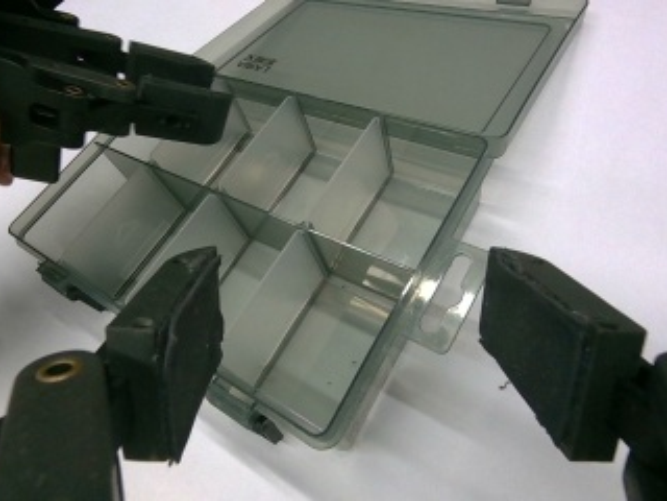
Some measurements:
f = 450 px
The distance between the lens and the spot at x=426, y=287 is 161 mm.
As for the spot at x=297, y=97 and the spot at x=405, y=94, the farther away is the spot at x=405, y=94.
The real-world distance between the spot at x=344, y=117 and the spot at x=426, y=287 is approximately 95 mm.
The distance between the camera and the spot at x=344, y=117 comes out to 212 mm.
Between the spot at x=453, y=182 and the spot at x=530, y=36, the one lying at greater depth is the spot at x=530, y=36.
